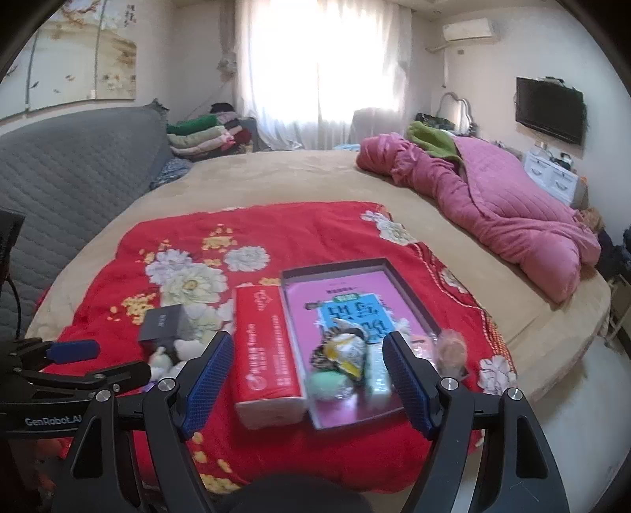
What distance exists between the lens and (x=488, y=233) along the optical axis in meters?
0.573

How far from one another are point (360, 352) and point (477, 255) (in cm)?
51.4

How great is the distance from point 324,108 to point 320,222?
8.109 feet

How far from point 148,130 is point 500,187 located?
1.963 metres

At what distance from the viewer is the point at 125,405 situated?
2.31 inches

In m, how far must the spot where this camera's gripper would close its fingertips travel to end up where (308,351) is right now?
0.237

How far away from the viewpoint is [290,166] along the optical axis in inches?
51.30

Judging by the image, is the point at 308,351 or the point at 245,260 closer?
the point at 308,351

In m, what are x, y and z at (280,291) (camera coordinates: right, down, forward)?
(-0.043, 0.031, 0.346)

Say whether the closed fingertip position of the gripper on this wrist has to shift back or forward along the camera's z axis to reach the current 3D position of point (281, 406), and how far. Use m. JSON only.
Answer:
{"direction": "forward", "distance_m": 0.094}

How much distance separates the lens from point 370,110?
2494mm

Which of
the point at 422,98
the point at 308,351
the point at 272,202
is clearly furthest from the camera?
the point at 422,98

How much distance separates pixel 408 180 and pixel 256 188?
675 mm

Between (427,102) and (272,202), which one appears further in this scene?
(427,102)

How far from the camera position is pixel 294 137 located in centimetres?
252.3

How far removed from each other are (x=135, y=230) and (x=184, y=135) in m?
1.425

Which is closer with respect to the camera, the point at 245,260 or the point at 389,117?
the point at 245,260

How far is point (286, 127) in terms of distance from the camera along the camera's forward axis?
2439 mm

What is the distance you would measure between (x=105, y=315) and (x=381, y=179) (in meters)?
1.205

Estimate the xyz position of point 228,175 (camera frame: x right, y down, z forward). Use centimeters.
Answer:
(-44.9, -51.0, 119.8)

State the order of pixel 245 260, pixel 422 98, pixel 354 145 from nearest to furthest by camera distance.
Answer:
pixel 245 260, pixel 354 145, pixel 422 98

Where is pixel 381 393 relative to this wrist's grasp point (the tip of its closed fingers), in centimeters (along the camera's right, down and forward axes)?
(7.7, 10.1, 11.0)

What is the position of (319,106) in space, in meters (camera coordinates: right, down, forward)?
(0.095, -1.889, 2.357)

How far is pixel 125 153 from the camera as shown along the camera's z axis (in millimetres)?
929

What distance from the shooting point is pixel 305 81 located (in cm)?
216.7

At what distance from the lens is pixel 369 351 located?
0.291m

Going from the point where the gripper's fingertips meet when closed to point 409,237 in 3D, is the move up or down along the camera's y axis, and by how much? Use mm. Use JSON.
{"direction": "up", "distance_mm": 125}
